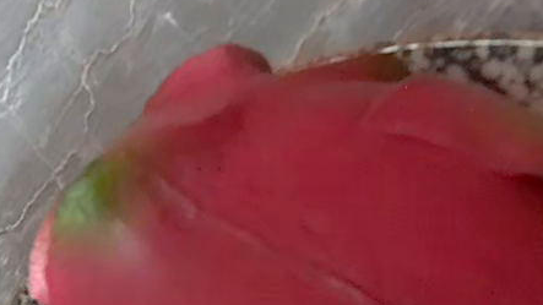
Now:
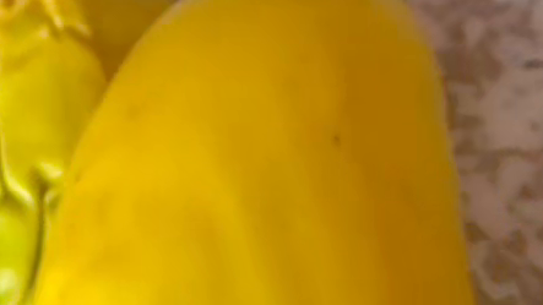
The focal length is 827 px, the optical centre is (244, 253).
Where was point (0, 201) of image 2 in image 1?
out of view
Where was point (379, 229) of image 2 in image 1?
out of view
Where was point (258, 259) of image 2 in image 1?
out of view
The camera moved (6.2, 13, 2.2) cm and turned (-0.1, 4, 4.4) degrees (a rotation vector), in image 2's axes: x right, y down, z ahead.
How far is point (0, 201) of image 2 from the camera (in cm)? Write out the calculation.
In image 1: out of view, so can't triangulate
Depth ≈ 10.7 cm
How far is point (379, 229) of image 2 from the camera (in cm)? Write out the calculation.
In image 1: out of view, so can't triangulate
Depth ≈ 7.6 cm
